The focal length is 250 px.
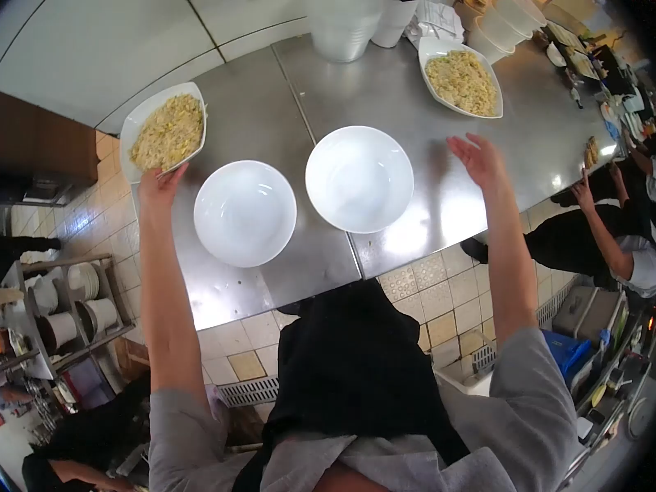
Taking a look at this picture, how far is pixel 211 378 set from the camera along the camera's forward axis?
1.315 meters

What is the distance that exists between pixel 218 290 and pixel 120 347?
5.344ft

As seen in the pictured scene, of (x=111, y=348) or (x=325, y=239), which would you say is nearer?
(x=325, y=239)

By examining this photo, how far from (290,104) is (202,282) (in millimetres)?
436

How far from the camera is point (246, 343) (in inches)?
51.66

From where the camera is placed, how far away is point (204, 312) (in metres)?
0.505

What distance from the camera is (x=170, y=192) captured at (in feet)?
1.300

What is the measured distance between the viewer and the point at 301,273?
19.91 inches

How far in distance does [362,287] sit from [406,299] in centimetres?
62.8

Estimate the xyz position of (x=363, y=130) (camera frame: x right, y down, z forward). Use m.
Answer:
(0.062, -0.194, 0.392)

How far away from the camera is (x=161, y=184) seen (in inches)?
15.81

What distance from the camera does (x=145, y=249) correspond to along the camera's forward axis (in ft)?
1.056

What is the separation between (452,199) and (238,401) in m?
1.633

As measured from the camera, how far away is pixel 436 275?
4.384ft

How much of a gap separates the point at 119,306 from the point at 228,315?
1.375 metres

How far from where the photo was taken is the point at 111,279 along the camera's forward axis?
1.207 metres

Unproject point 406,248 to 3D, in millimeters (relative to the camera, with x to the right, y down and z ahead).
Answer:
(350, 9, 1090)

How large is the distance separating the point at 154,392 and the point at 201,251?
344 millimetres

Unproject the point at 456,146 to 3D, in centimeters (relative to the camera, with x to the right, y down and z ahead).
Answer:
(26.5, -19.9, 43.7)
